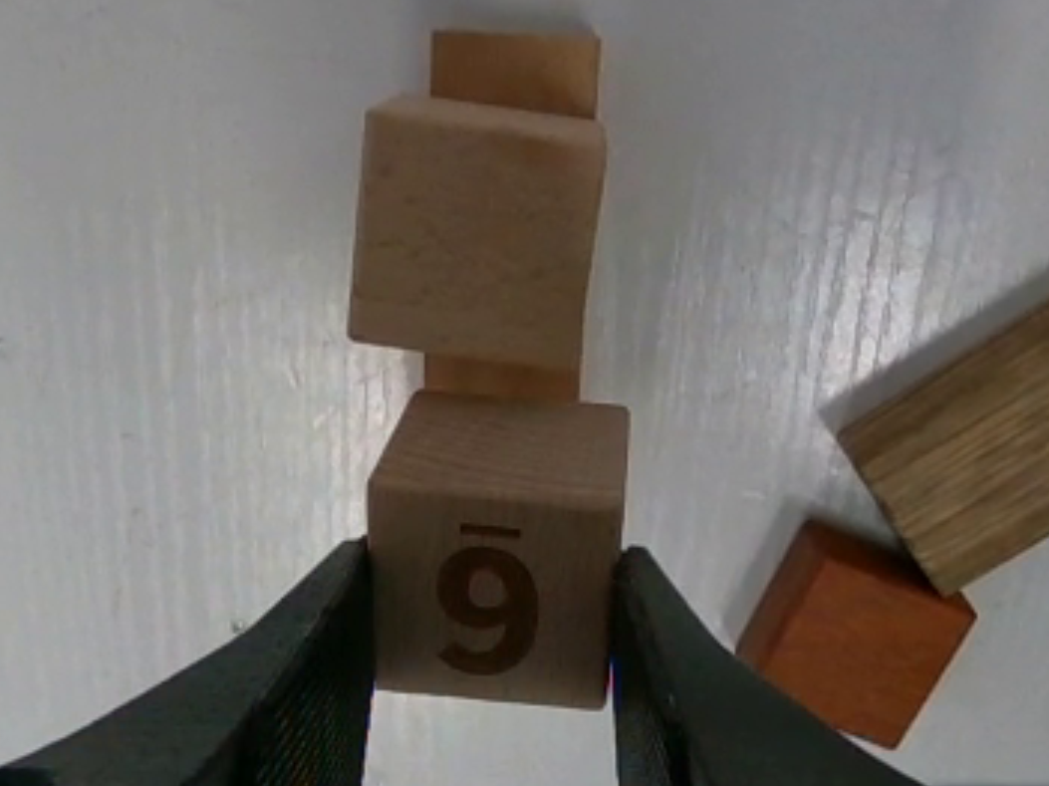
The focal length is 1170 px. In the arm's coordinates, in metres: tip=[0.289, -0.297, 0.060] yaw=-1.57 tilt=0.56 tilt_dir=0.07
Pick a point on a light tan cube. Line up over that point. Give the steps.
Light tan cube: pixel (494, 500)
Where the gripper would land: (493, 564)
Gap right in the picture ~ 0.001 m
Gap up in the picture ~ 0.014 m
Picture right, in the arm's axes = (cos(yaw), sin(yaw)) = (cos(-1.57), sin(-1.57)) = (0.001, -1.000)
Picture up, in the arm's axes = (-sin(yaw), cos(yaw)) = (1.000, 0.001)
Move = gap right * picture right + gap up * picture up = 0.001 * (0.001, -1.000) + 0.014 * (1.000, 0.001) = (0.014, -0.001) m
New position = tip + move = (0.289, -0.297) + (0.014, -0.001) = (0.303, -0.298) m
Length of the move = sqrt(0.014**2 + (-0.001)**2) = 0.014 m
Already lined up (within 0.02 m)? 0.014 < 0.02, so yes
